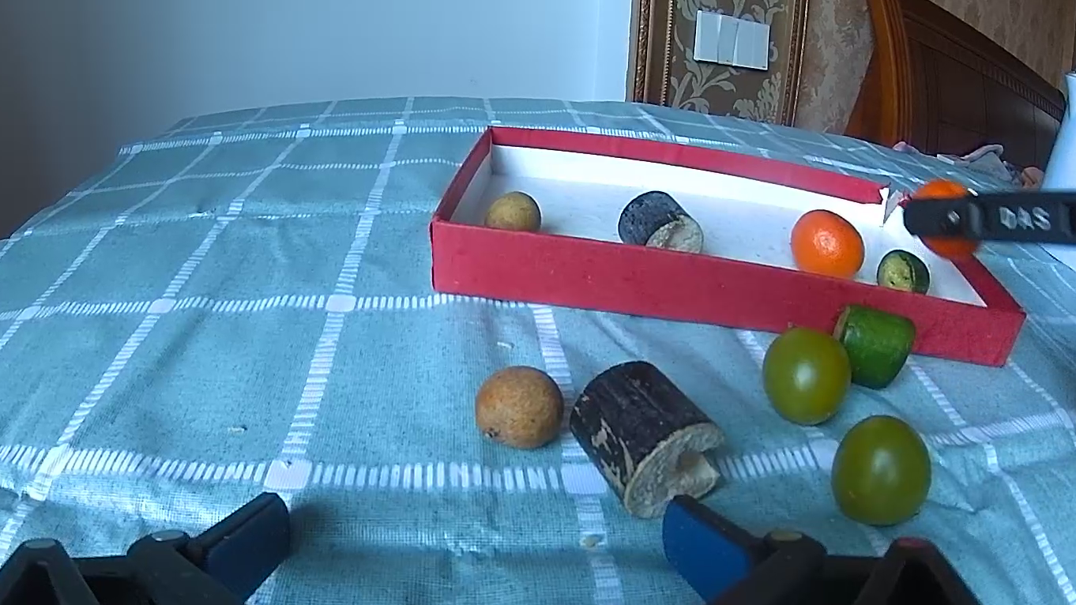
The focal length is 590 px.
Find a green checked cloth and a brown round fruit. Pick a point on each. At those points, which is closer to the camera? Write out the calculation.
Green checked cloth: at (178, 332), depth ≈ 23.6 cm
Brown round fruit: at (513, 211), depth ≈ 28.2 cm
Comparison: 23.6 < 28.2
Closer to the camera: green checked cloth
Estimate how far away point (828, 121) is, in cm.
107.9
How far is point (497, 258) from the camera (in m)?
0.246
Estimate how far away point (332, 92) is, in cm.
80.6
